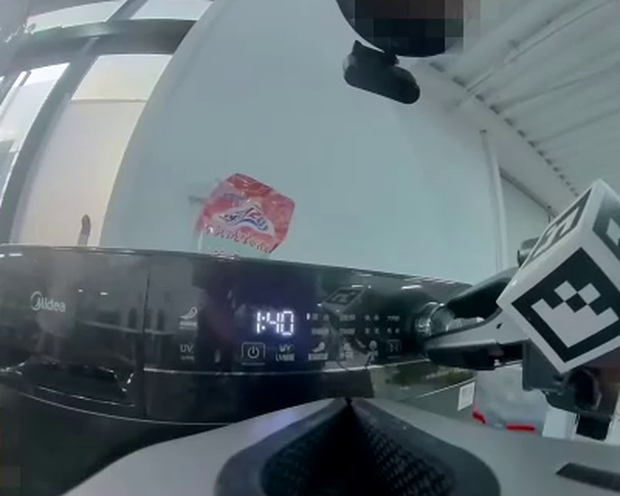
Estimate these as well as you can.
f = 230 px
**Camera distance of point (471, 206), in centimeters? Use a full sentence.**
From where the picture was taken, point (471, 206) is about 151.6 cm away.

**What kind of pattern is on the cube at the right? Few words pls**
black-and-white square fiducial marker

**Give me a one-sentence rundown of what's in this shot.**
A gripper is in front of a black Midea appliance with a lit control panel, with a red plastic packet on top and a black-and-white marker cube off to the right.

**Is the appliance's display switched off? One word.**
No

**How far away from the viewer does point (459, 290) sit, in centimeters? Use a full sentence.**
Point (459, 290) has a depth from the camera of 27.9 cm.

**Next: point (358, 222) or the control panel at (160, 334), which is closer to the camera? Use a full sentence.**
For point (358, 222) versus the control panel at (160, 334), closer to the camera is the control panel at (160, 334).

